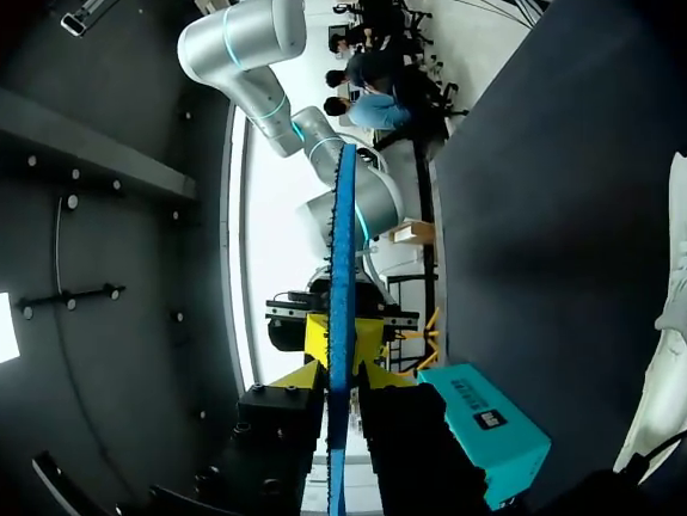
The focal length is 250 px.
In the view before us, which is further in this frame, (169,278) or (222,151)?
(222,151)

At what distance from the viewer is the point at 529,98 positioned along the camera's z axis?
27.9cm

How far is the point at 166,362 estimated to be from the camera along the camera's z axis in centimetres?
230.8

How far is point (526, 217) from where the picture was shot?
371 mm

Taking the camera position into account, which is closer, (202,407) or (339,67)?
(202,407)

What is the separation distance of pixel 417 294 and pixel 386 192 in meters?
3.039

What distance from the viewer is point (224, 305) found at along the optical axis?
2.857m

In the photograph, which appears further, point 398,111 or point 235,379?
point 235,379

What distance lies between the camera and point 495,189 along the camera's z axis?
469 mm

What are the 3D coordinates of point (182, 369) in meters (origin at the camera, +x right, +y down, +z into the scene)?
(-2.102, 1.437, 2.559)

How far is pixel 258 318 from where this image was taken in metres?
3.246

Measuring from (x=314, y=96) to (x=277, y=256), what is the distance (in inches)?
94.56

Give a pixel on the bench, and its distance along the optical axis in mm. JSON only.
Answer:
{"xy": [537, 188], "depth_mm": 327}

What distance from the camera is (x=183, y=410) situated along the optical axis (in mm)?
2351

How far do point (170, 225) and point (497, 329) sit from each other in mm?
3391

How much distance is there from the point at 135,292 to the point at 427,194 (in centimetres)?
372.6

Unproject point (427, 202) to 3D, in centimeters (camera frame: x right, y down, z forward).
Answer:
(110.8, -74.2, 317.2)

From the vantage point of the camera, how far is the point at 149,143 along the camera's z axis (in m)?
2.103
